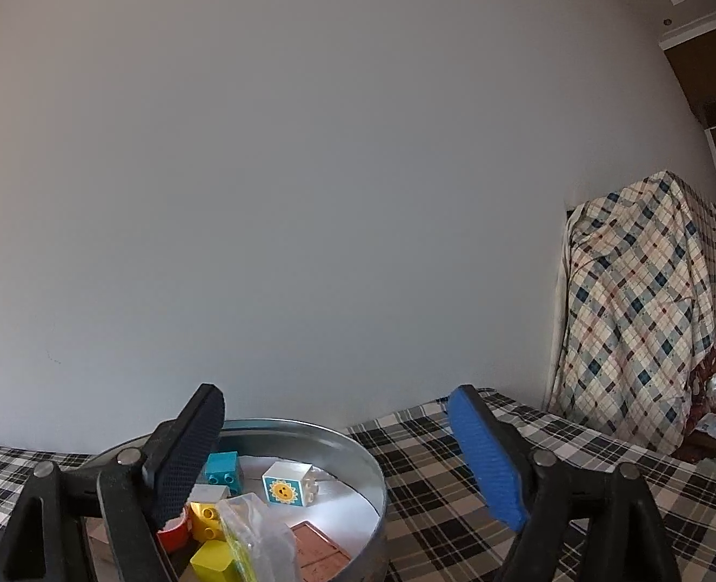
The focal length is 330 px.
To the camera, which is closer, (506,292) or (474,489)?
(474,489)

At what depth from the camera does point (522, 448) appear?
0.240 feet

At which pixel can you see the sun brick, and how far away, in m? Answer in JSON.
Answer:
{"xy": [283, 490], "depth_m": 0.241}

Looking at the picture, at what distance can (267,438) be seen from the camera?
0.311 m

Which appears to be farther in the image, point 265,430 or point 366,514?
point 265,430

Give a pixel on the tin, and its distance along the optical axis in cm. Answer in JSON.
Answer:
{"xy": [374, 472], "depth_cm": 22.2}

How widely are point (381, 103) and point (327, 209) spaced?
183mm

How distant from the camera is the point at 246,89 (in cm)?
36.0

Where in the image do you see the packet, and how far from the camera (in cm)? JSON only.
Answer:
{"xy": [261, 547], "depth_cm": 11.5}

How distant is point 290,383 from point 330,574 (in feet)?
0.893

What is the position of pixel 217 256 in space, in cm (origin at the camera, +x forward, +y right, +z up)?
(36.8, -16.7, 4.1)

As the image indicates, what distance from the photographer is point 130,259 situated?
333 millimetres

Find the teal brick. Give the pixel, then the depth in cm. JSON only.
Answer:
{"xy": [223, 469], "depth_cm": 25.8}

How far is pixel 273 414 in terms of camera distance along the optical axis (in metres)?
0.398

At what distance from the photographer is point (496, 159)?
1.618 feet

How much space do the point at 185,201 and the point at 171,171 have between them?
46 millimetres

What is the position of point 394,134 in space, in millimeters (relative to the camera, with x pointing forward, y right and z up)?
(431, 54, 222)

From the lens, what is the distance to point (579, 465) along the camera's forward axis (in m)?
0.238

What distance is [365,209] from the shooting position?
1.390 feet

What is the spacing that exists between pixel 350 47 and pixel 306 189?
246 millimetres

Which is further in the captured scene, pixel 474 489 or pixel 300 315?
pixel 300 315
